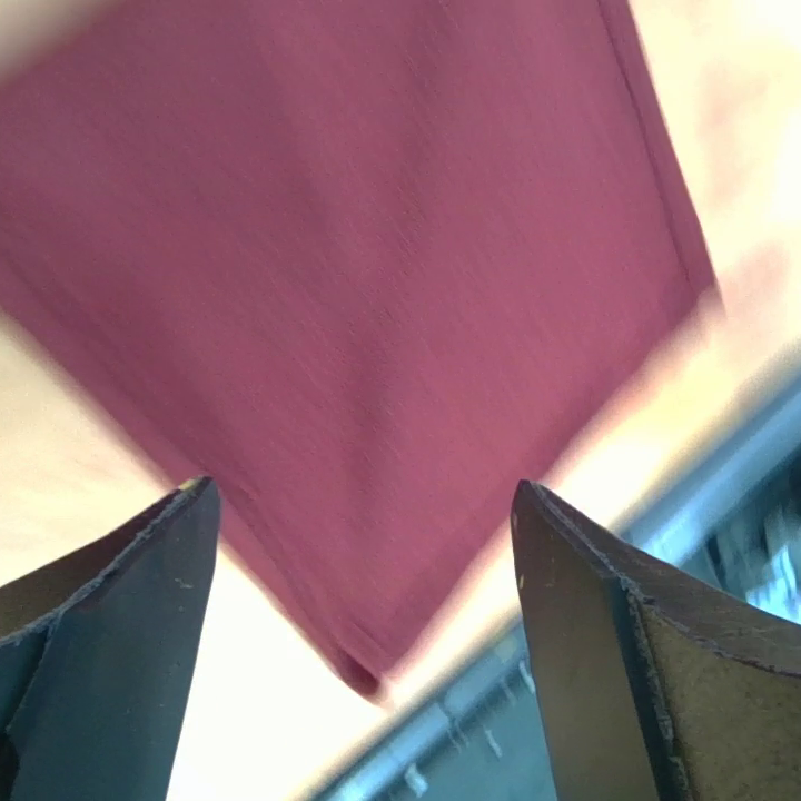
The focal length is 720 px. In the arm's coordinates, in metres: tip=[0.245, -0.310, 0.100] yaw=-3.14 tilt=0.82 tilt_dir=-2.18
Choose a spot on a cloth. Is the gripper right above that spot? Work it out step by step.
Cloth: pixel (320, 213)
Spot straight below the gripper: (206, 406)
Offset right in the image ≈ 0.041 m
Offset up in the image ≈ 0.060 m
Image right, in the arm's axes = (cos(yaw), sin(yaw)) = (cos(-3.14), sin(-3.14)) = (-1.000, -0.002)
Image up, in the arm's axes = (-sin(yaw), cos(yaw)) = (0.002, -1.000)
Move = offset right · image right + offset up · image up = 0.041 · (-1.000, -0.002) + 0.060 · (0.002, -1.000) = (-0.041, -0.060) m
Goal = tip + move = (0.245, -0.310) + (-0.041, -0.060) = (0.204, -0.370) m
Length of the move = √((-0.041)² + (-0.060)²) = 0.073 m
Lined up (within 0.02 m)? 0.073 ≥ 0.02, so no
